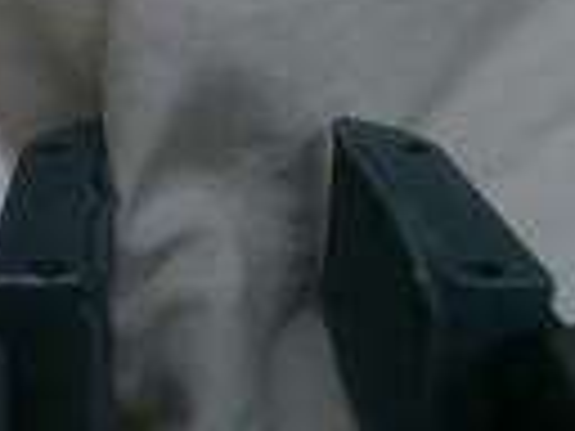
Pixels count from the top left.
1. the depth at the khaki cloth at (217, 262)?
9.6 centimetres
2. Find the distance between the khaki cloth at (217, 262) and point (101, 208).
1.4 centimetres
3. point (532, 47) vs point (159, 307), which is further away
Point (532, 47)
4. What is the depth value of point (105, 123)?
9.7 centimetres
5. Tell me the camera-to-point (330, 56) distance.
10.8 centimetres
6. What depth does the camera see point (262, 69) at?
10.2 centimetres
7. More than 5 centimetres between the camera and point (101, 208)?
Yes
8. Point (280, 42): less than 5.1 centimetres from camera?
No
